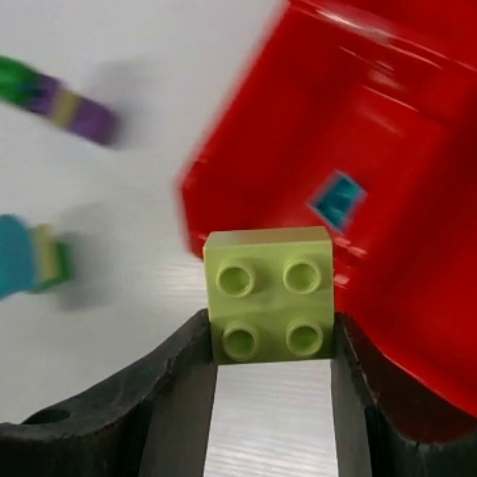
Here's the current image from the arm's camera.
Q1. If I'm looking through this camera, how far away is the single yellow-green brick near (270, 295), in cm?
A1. Roughly 12.9 centimetres from the viewpoint.

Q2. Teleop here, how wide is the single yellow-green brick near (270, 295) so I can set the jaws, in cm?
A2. Approximately 3.1 centimetres.

